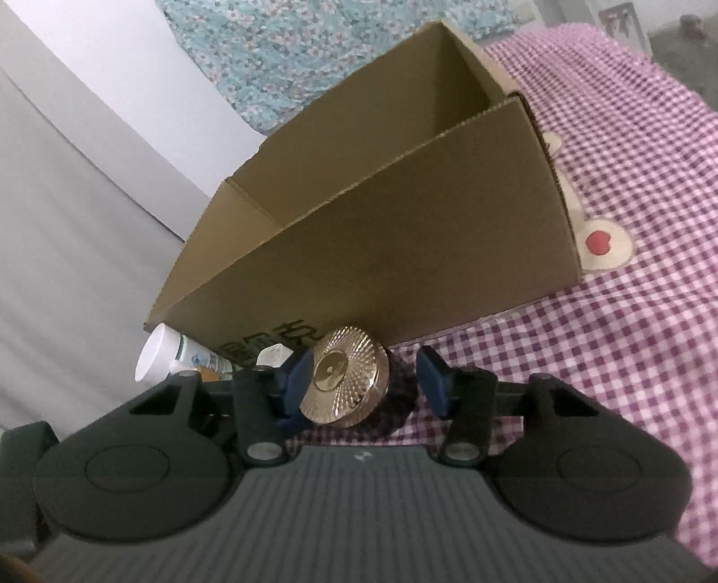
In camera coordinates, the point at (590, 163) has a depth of 0.184 m.
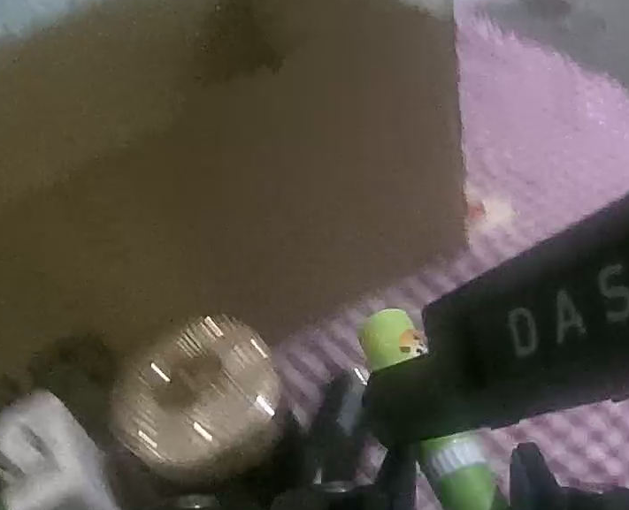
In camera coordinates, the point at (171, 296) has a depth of 0.225 m.
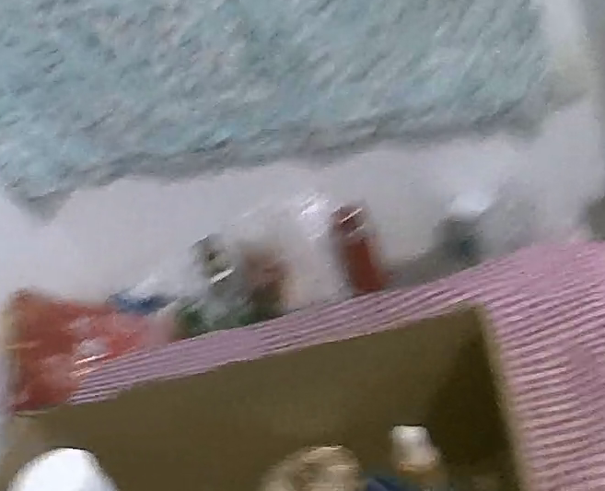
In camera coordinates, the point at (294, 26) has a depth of 1.396 m.
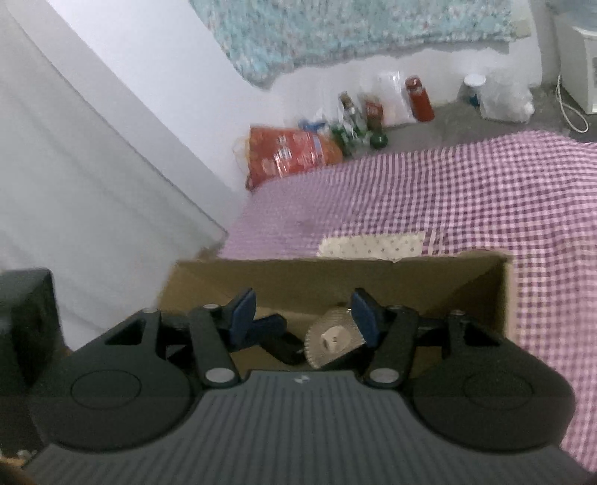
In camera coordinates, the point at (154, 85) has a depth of 0.799 m.
